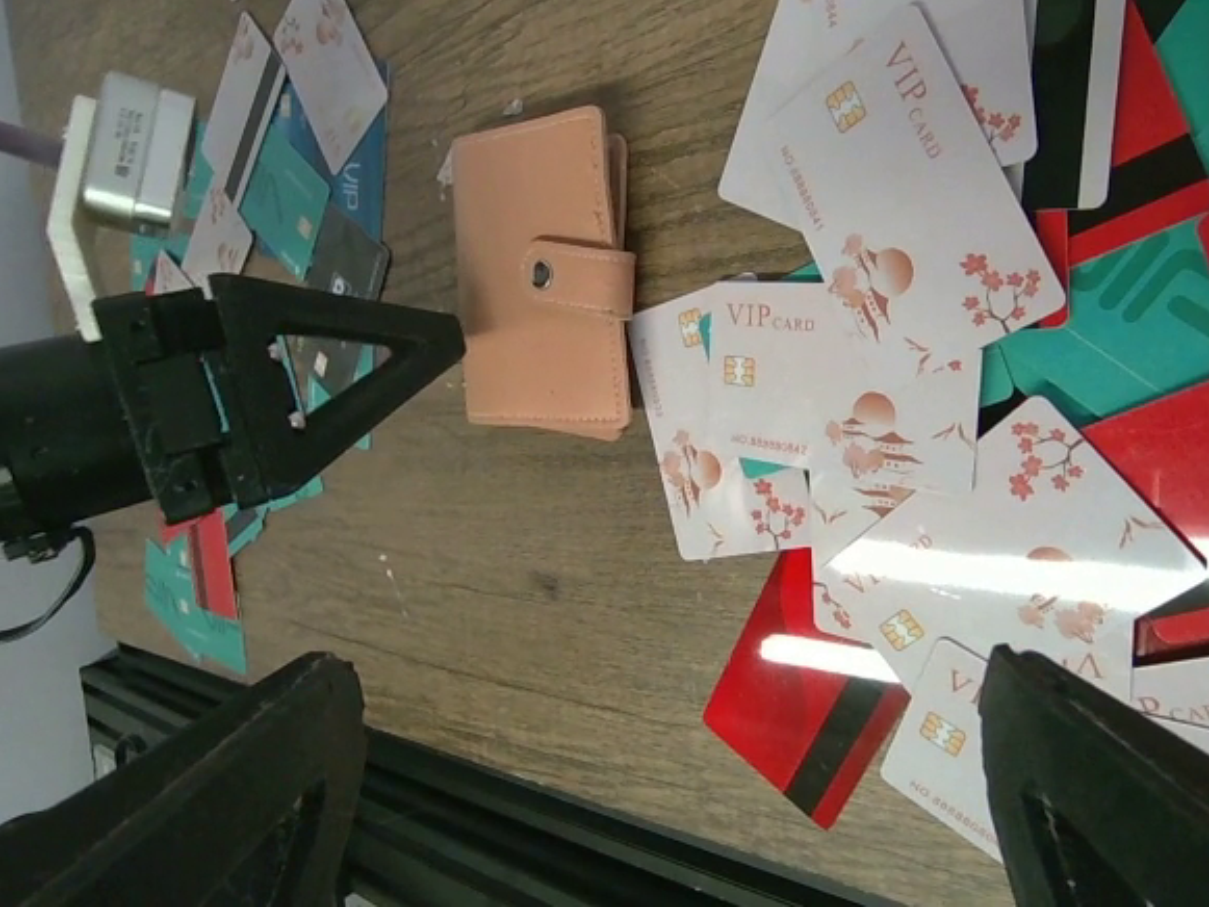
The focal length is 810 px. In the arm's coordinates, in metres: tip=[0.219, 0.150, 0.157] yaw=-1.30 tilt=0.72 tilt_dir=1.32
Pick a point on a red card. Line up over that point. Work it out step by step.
Red card: at (812, 724)
Going straight down, the gripper lands at: (1005, 500)
Gap right in the picture: about -0.057 m
Gap up in the picture: about -0.081 m
Picture right, in the arm's axes = (cos(yaw), sin(yaw)) = (cos(-1.30), sin(-1.30)) = (0.267, -0.964)
Picture up, in the arm's axes = (-sin(yaw), cos(yaw)) = (0.964, 0.267)
Move = gap right * picture right + gap up * picture up = -0.057 * (0.267, -0.964) + (-0.081) * (0.964, 0.267) = (-0.093, 0.033) m
Target = tip + move = (0.219, 0.150) + (-0.093, 0.033) = (0.126, 0.183) m
Distance to move = sqrt((-0.093)^2 + 0.033^2) = 0.099 m
Lined up to begin with (within 0.02 m)? 0.099 >= 0.02, so no
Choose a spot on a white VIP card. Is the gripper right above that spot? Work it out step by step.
White VIP card: at (914, 221)
Going straight down, the gripper lands at: (1005, 500)
Gap right in the picture: about -0.025 m
Gap up in the picture: about 0.070 m
Picture right, in the arm's axes = (cos(yaw), sin(yaw)) = (cos(-1.30), sin(-1.30)) = (0.267, -0.964)
Picture up, in the arm's axes = (-sin(yaw), cos(yaw)) = (0.964, 0.267)
Move = gap right * picture right + gap up * picture up = -0.025 * (0.267, -0.964) + 0.070 * (0.964, 0.267) = (0.061, 0.043) m
Target = tip + move = (0.219, 0.150) + (0.061, 0.043) = (0.280, 0.193) m
Distance to move = sqrt(0.061^2 + 0.043^2) = 0.075 m
Lined up (within 0.02 m)? 0.075 >= 0.02, so no
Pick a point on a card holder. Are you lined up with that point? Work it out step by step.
Card holder: at (539, 184)
Going straight down, the gripper lands at: (1005, 500)
Gap right in the picture: about -0.149 m
Gap up in the picture: about 0.091 m
Picture right, in the arm's axes = (cos(yaw), sin(yaw)) = (cos(-1.30), sin(-1.30)) = (0.267, -0.964)
Picture up, in the arm's axes = (-sin(yaw), cos(yaw)) = (0.964, 0.267)
Move = gap right * picture right + gap up * picture up = -0.149 * (0.267, -0.964) + 0.091 * (0.964, 0.267) = (0.048, 0.168) m
Target = tip + move = (0.219, 0.150) + (0.048, 0.168) = (0.267, 0.318) m
Distance to move = sqrt(0.048^2 + 0.168^2) = 0.175 m
Lined up (within 0.02 m)? 0.175 >= 0.02, so no
